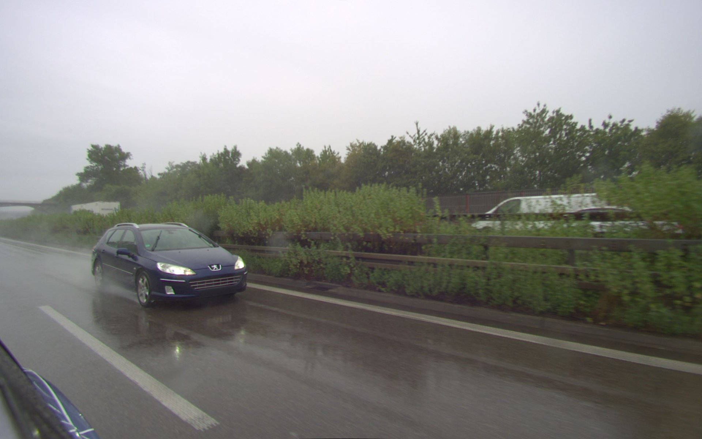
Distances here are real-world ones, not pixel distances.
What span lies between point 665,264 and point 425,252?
148 inches

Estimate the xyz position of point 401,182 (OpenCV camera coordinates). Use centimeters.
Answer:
(499, -313, 3271)

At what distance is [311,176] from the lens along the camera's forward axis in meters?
43.0

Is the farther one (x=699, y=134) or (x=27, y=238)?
(x=27, y=238)

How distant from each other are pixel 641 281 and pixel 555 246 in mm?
1205

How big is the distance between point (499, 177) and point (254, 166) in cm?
3210

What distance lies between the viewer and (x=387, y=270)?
7.51 meters

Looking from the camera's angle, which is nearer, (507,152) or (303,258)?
(303,258)

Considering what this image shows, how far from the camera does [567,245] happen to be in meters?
5.73

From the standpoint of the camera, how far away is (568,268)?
537 centimetres

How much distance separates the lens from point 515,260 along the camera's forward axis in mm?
6039

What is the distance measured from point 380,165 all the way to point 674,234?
97.6 ft

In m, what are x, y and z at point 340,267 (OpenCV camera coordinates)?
(-0.12, 1.07, 8.06)

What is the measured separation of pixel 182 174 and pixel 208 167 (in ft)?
80.9

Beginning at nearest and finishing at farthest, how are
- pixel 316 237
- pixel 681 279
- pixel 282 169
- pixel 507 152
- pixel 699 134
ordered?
pixel 681 279 → pixel 316 237 → pixel 699 134 → pixel 507 152 → pixel 282 169

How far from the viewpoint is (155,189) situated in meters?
77.6

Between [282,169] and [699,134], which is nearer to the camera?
[699,134]

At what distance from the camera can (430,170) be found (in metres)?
31.9

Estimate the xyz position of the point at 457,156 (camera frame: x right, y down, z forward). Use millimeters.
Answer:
(9361, -5053, 30430)

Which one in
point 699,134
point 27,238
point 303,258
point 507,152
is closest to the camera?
point 303,258

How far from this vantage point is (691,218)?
4848 mm

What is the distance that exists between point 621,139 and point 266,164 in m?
35.1

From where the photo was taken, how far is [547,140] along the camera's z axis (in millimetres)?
27116
